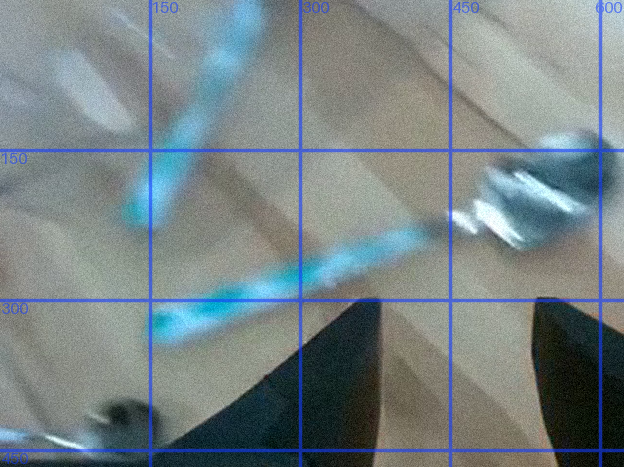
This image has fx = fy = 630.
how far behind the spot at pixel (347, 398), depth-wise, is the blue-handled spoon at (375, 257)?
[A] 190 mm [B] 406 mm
A
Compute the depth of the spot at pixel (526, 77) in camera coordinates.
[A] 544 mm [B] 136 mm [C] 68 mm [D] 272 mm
D
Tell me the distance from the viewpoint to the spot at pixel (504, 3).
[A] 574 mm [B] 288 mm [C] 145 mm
B
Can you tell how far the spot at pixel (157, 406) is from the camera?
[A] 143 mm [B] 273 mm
B
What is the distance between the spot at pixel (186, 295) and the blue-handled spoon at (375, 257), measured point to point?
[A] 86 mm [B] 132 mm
A
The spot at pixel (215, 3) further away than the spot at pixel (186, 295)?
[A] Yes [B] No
A
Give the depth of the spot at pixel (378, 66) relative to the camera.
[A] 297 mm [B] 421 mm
A
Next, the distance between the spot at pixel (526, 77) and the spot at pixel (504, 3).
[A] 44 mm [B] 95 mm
A
